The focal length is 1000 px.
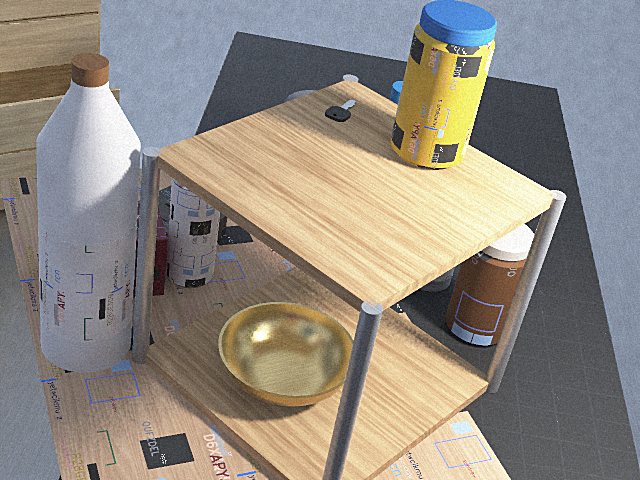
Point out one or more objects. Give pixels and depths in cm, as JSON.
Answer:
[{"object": "bowl", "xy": [285, 353], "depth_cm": 100.5}, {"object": "jar", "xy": [488, 288], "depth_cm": 103.2}]

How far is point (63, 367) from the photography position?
96.3 cm

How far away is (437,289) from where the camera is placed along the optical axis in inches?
45.21

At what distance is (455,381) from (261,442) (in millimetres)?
221

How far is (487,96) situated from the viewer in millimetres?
1570

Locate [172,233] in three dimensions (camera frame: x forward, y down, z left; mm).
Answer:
(1052, -7, 155)

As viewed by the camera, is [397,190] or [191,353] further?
[191,353]

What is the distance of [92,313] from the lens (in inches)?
36.28

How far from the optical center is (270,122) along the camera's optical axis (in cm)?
91.8

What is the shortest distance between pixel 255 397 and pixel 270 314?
11.3cm

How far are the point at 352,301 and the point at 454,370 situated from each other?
32.4 cm

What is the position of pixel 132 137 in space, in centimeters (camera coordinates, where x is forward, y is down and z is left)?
(85.7, -8.8, 16.1)

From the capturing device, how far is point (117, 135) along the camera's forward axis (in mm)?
837

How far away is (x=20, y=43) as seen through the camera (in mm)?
2321

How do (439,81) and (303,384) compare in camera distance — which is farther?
(303,384)

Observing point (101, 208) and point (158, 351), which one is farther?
point (158, 351)

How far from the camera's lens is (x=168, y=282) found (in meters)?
1.091

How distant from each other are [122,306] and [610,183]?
2.477 m
